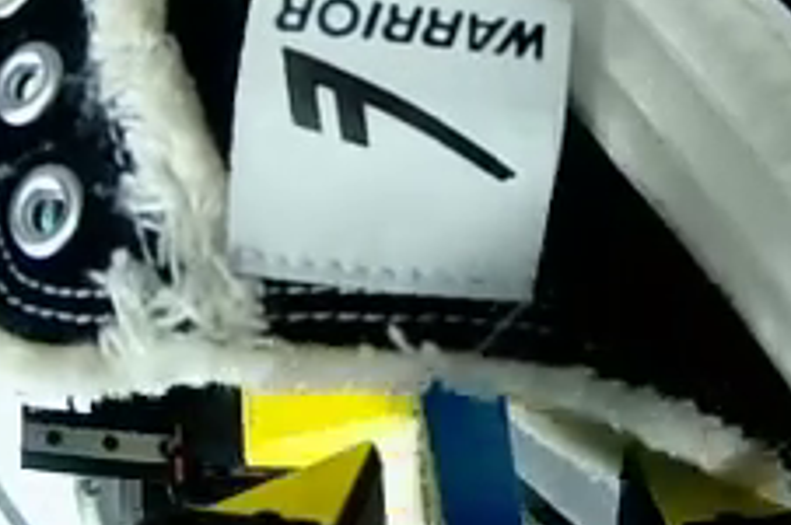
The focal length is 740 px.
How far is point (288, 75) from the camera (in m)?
0.07
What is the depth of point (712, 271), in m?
0.08
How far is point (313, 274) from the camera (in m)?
0.07
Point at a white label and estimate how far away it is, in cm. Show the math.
Position in the image: (397, 131)
Edges: (235, 111), (558, 145)
Size in pixels = sqrt((558 - 235)^2 + (145 - 111)^2) = 325 px
True size ≈ 3.4 cm
Distance from the camera = focal length * true size / size in pixels = 740 * 3.4 / 325 = 7.7 cm
